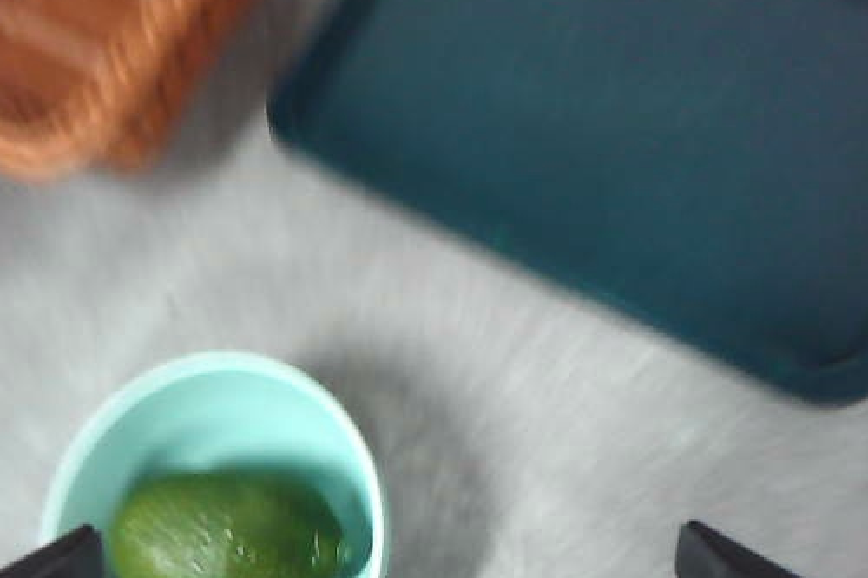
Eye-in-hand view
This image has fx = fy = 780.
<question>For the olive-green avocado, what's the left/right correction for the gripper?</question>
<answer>Left by 51 millimeters</answer>
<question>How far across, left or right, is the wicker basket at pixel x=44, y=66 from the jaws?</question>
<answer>Left by 171 millimeters</answer>
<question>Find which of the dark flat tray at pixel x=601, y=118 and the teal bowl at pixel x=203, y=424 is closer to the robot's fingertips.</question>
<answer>The teal bowl</answer>
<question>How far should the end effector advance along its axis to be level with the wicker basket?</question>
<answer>313 millimeters</answer>
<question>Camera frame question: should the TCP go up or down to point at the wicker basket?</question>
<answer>Up</answer>
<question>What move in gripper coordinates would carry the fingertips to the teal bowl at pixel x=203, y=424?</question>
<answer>Left by 69 millimeters; down by 55 millimeters; forward by 158 millimeters</answer>
